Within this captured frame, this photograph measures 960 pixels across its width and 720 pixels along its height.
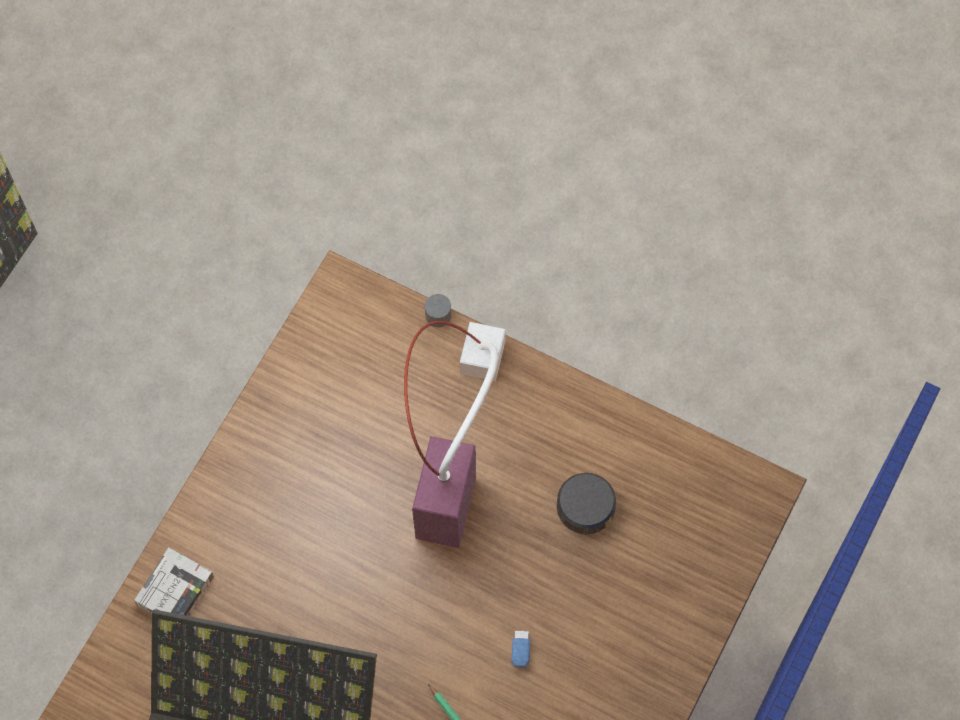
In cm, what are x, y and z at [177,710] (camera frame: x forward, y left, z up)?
(278.8, 41.9, -48.5)

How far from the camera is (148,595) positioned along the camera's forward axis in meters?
2.852

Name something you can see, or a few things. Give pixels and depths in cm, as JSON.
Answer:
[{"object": "can", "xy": [586, 503], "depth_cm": 289.3}, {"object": "box", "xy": [174, 585], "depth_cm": 285.7}]

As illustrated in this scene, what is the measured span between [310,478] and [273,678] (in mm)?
344

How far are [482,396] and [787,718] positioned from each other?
3.809 ft

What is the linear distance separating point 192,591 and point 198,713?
0.176 m

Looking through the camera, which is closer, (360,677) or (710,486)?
(360,677)

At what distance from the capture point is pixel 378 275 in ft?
10.093

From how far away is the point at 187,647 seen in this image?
2717 millimetres

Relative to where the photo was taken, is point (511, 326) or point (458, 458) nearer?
point (458, 458)

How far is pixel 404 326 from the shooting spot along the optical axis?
3.042 metres

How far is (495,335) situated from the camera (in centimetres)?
298.4

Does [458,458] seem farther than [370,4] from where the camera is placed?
No

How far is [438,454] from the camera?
2.815 m

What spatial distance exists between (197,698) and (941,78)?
217.9 centimetres

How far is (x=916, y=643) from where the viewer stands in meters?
3.670

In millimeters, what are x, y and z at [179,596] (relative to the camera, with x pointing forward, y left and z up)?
(2851, 425, -335)

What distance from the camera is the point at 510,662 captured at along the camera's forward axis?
9.311ft
